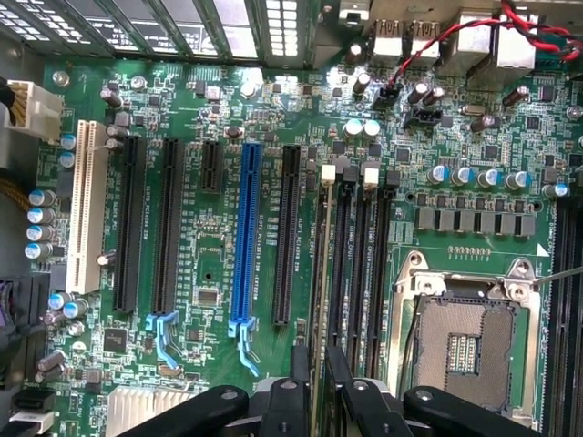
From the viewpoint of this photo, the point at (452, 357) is 18.5 centimeters away.
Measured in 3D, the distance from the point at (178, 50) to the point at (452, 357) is 21.2 centimeters.
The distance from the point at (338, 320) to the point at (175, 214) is 10.2 centimeters.
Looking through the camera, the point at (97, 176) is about 17.9 centimeters away.
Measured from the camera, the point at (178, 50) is 18.1 centimeters away.
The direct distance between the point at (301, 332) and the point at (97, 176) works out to 13.2 centimeters.
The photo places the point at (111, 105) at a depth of 18.7 centimeters.
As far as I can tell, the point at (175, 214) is 18.7 centimeters from the camera.
